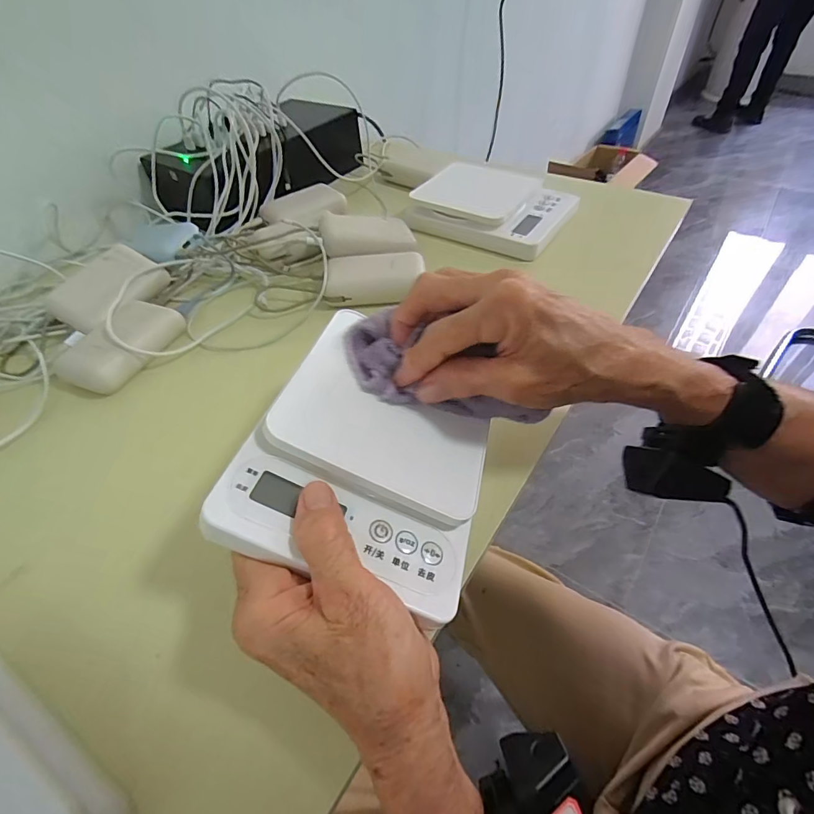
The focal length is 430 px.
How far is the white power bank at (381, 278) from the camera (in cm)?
44.1
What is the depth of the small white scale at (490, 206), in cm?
50.9
